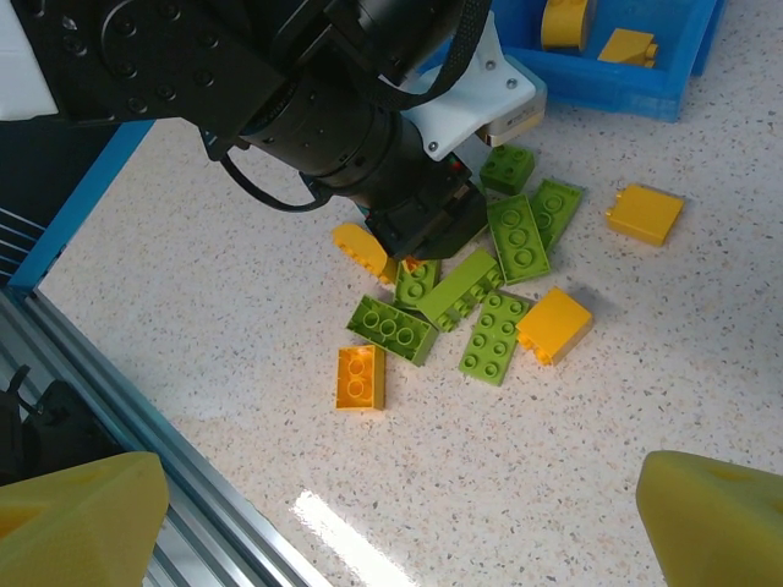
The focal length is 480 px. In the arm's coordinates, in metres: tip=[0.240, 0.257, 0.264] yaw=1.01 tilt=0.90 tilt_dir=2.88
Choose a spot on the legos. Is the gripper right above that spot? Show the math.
Legos: pixel (459, 287)
Where the gripper would land: (533, 487)
Gap right in the image ~ -0.034 m
Gap up in the image ~ 0.135 m
Image right, in the arm's axes = (cos(yaw), sin(yaw)) = (cos(1.01), sin(1.01)) = (0.532, 0.847)
Image up, in the arm's axes = (-sin(yaw), cos(yaw)) = (-0.847, 0.532)
Move = gap right * image right + gap up * image up = -0.034 * (0.532, 0.847) + 0.135 * (-0.847, 0.532) = (-0.132, 0.043) m
Target = tip + move = (0.240, 0.257) + (-0.132, 0.043) = (0.108, 0.300) m
Length of the move = sqrt((-0.132)**2 + 0.043**2) = 0.139 m
Lined up (within 0.02 m)? 0.139 >= 0.02, so no
